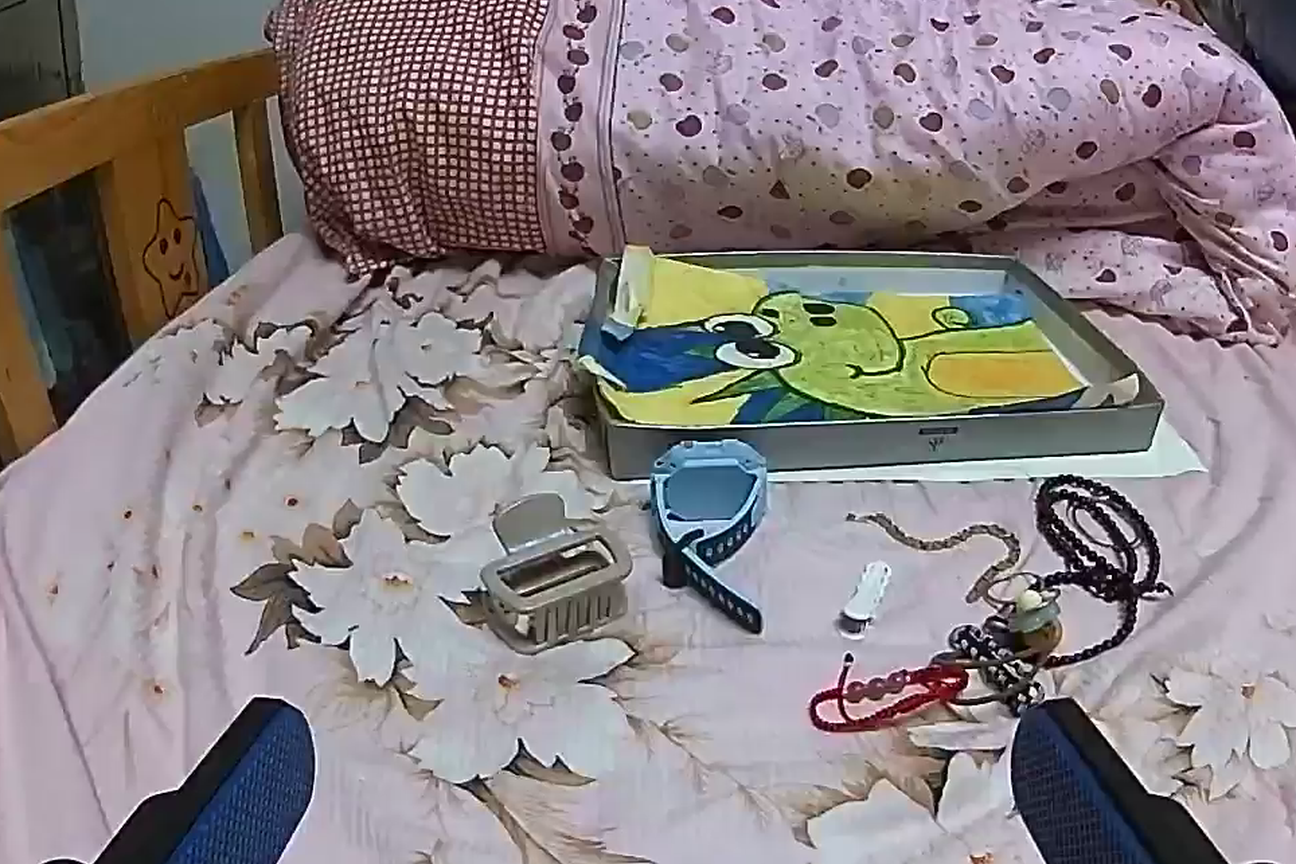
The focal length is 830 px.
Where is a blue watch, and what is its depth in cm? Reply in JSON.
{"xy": [707, 513], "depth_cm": 39.4}
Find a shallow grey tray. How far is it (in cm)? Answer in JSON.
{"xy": [879, 446], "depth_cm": 44.7}
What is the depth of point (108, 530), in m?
0.365
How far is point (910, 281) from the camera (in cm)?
65.3
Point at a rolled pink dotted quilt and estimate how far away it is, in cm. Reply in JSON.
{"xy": [853, 104], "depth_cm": 59.0}
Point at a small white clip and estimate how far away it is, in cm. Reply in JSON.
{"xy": [866, 597], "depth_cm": 36.6}
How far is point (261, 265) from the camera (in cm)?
64.8
